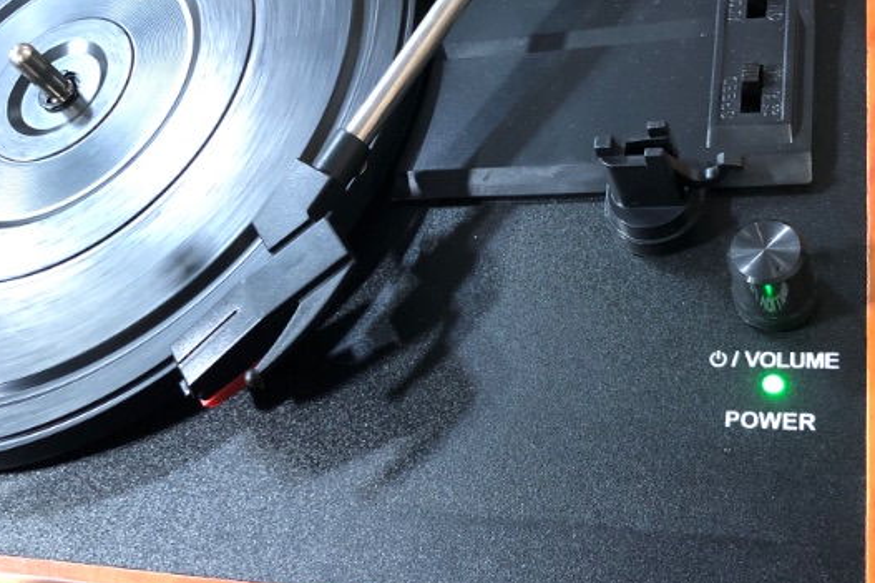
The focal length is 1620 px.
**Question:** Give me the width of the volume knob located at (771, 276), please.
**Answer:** 2 cm wide.

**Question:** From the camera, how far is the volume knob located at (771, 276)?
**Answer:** I'd estimate 37 cm.

